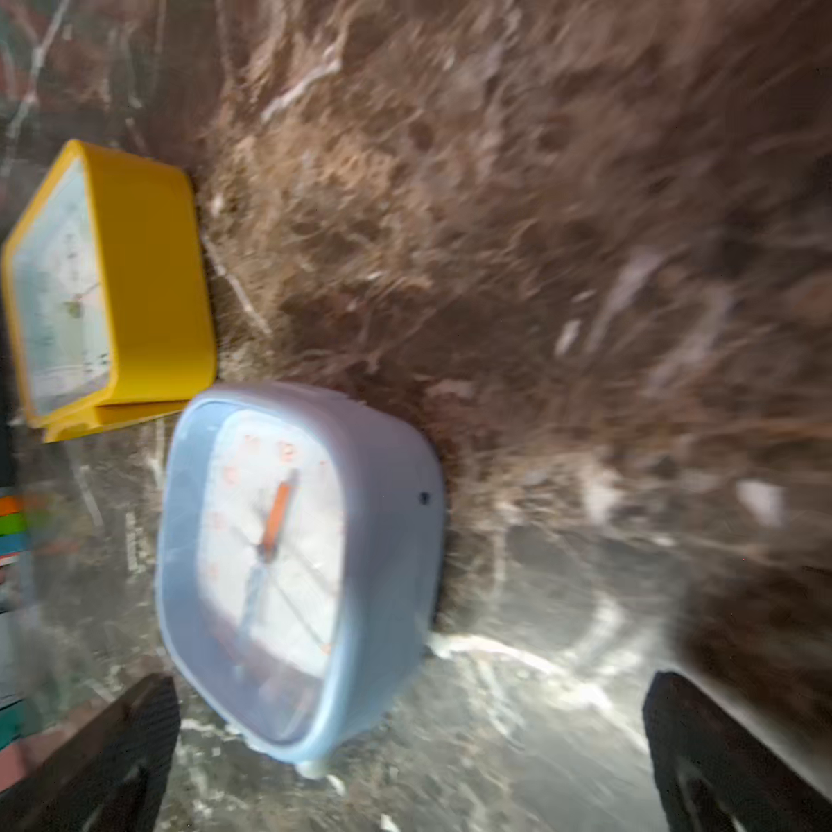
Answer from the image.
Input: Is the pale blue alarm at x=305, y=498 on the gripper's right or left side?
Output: Left.
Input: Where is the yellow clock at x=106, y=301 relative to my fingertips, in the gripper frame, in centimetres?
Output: 11.6 cm left, then 4.9 cm up, then 11.5 cm forward.
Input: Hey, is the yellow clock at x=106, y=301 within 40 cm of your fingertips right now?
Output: Yes.
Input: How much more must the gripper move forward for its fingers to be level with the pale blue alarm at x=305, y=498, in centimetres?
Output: 4.9 cm.
